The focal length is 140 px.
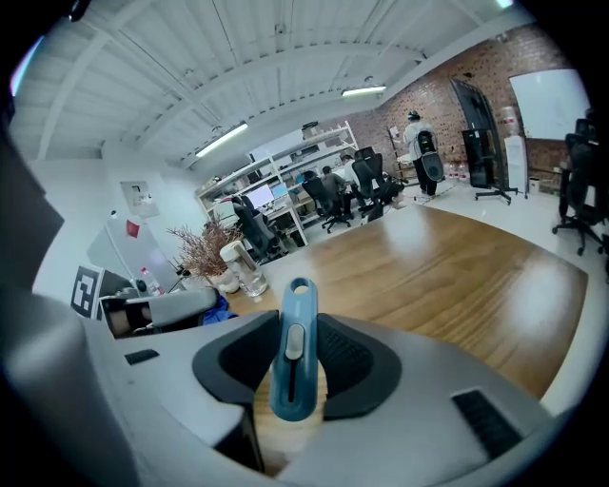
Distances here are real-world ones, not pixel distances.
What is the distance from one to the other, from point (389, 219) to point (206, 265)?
64.5 centimetres

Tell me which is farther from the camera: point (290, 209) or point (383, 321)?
point (290, 209)

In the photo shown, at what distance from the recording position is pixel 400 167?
10.759ft

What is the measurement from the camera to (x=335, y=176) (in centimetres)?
229.6

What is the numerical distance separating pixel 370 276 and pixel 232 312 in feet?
1.230

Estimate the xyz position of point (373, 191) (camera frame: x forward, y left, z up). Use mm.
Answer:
(2128, -1151, 827)

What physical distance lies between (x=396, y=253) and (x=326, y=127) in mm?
4507

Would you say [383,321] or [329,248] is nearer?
[383,321]

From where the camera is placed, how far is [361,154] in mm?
1904

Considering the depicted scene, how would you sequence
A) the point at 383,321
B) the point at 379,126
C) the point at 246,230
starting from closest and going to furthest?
1. the point at 383,321
2. the point at 246,230
3. the point at 379,126

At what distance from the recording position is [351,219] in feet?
8.660

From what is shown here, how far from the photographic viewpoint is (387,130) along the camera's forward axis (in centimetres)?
303.4

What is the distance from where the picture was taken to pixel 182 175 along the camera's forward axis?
266.4 centimetres

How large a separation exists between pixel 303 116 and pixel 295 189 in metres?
2.025

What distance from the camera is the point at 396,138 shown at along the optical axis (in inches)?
117.57

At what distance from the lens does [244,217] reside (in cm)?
161.1

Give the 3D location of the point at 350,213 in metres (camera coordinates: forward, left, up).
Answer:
(2.683, -0.931, 0.563)

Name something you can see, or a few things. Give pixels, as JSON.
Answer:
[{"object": "utility knife", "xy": [293, 333]}]
